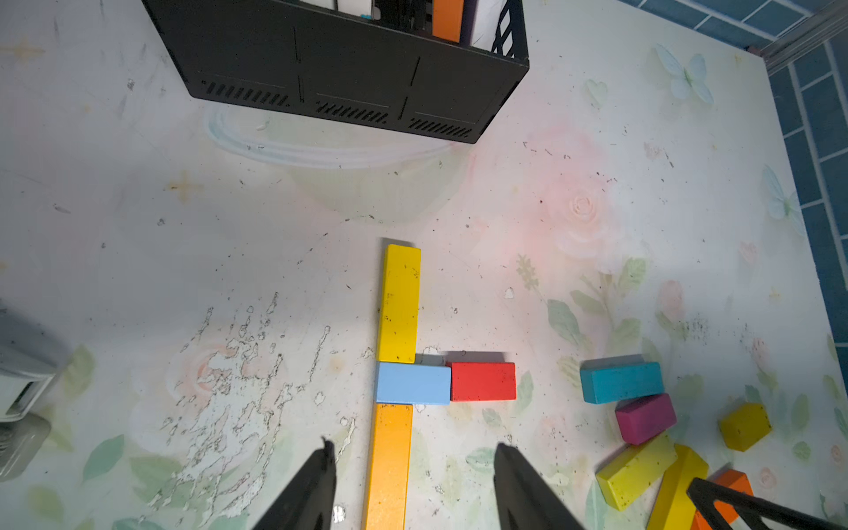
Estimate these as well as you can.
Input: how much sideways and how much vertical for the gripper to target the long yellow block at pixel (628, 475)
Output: Roughly 199 mm to the right and 192 mm down.
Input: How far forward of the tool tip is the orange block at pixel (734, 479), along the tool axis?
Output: Something like 128 mm.
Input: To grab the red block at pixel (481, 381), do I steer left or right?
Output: Right, that's it.
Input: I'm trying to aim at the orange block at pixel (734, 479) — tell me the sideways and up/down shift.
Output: Move the gripper 339 mm to the right and 233 mm down.
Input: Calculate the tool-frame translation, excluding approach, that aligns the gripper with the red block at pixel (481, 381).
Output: To line the gripper up with the red block at pixel (481, 381) in its own frame, it should move 54 mm to the right and 97 mm down.
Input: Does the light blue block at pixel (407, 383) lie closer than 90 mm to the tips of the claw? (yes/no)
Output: no
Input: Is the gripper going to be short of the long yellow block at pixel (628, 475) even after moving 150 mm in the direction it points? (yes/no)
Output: no
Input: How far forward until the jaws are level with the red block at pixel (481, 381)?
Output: About 123 mm along the axis.
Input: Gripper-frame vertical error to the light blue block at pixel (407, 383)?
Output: The up/down offset of the light blue block at pixel (407, 383) from the tool axis, in the gripper's frame, is 86 mm down.
